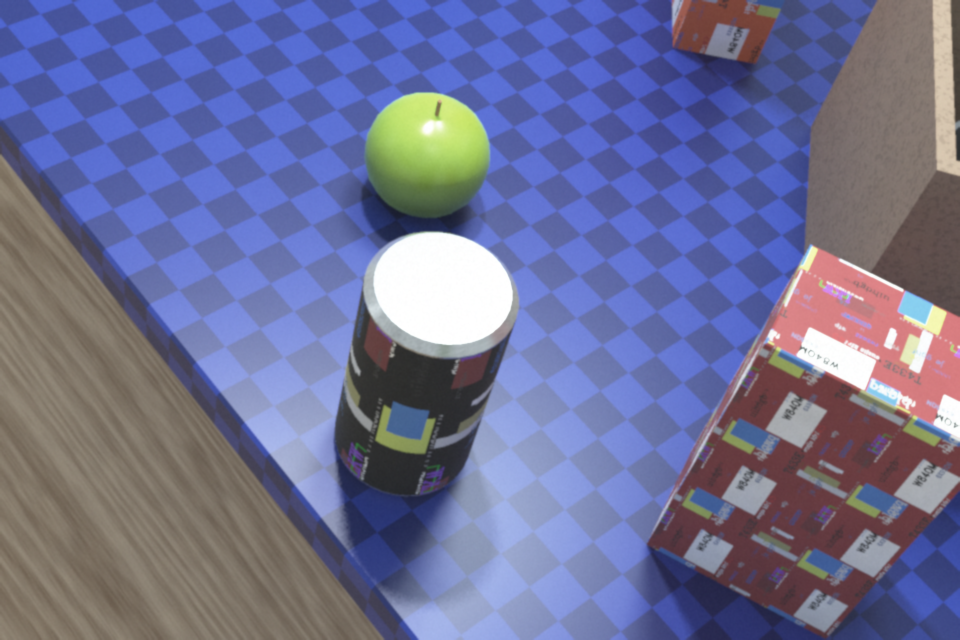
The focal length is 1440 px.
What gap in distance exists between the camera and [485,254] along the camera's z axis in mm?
616

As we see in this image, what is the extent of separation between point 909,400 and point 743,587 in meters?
0.16

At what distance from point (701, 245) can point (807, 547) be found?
0.23 metres

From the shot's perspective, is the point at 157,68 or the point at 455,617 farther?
the point at 157,68

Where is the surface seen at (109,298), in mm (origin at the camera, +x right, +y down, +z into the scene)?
(-391, -23, 1525)

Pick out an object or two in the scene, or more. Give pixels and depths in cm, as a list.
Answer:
- box (823, 447): 58.3 cm

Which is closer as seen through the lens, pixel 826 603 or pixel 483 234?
pixel 826 603

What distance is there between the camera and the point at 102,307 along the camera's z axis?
59.71 inches

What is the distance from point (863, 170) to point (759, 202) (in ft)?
0.33

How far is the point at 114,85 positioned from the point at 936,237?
44.3cm

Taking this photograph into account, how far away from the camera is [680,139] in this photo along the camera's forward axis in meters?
0.86

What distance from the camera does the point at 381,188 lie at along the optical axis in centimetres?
75.5

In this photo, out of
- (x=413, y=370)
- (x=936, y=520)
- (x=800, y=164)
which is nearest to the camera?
(x=413, y=370)

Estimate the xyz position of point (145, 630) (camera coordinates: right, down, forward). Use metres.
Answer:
(-0.305, 0.283, 1.316)

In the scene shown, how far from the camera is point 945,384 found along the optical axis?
1.840ft

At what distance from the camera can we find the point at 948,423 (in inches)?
21.63

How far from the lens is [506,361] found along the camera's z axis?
737mm

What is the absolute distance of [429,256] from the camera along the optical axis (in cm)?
61.0
